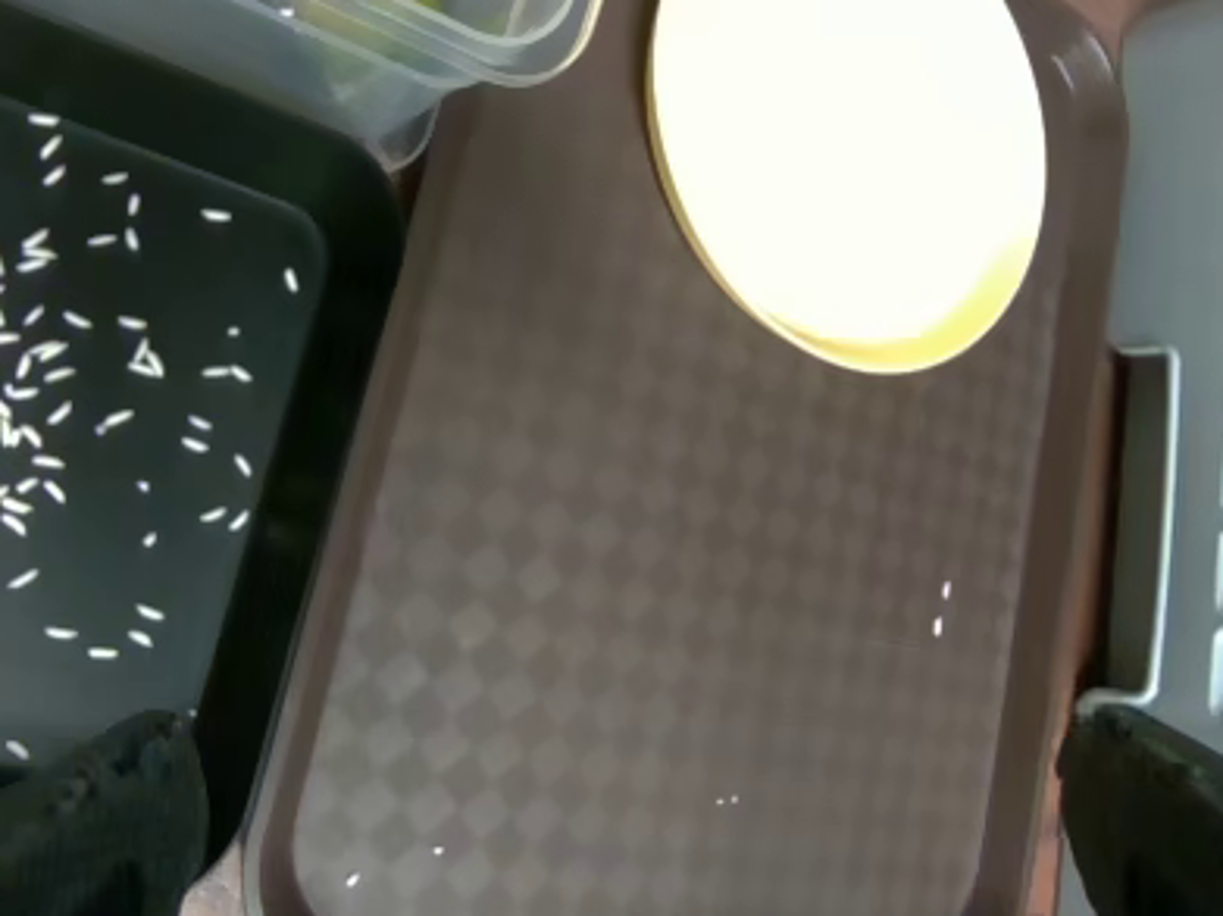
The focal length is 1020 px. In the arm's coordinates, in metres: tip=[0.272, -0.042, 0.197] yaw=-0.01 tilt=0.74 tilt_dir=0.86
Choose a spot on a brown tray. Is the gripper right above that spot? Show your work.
Brown tray: pixel (683, 617)
Spot straight below the gripper: (235, 584)
Gap right in the image ≈ 0.142 m
Gap up in the image ≈ -0.017 m
Image right, in the arm's axes = (cos(yaw), sin(yaw)) = (cos(-0.01), sin(-0.01)) = (1.000, -0.010)
Image up, in the arm's axes = (-sin(yaw), cos(yaw)) = (0.010, 1.000)
Move = gap right × image right + gap up × image up = 0.142 × (1.000, -0.010) + (-0.017) × (0.010, 1.000) = (0.142, -0.018) m
Goal = tip + move = (0.272, -0.042) + (0.142, -0.018) = (0.414, -0.060) m
Length of the move = √(0.142² + (-0.018)²) = 0.143 m
Lined up (within 0.02 m)? 0.143 ≥ 0.02, so no
